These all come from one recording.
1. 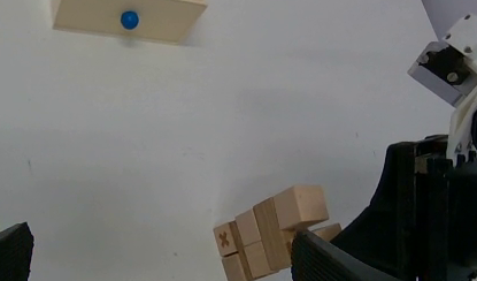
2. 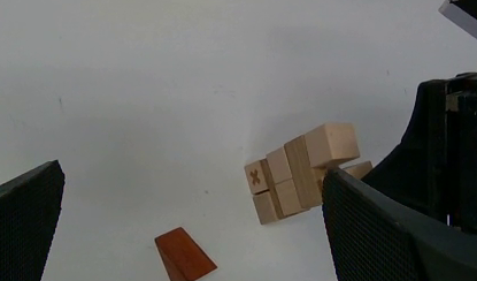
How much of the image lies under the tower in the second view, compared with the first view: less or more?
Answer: more
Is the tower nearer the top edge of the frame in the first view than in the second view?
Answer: no
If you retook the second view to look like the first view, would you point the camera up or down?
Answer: up
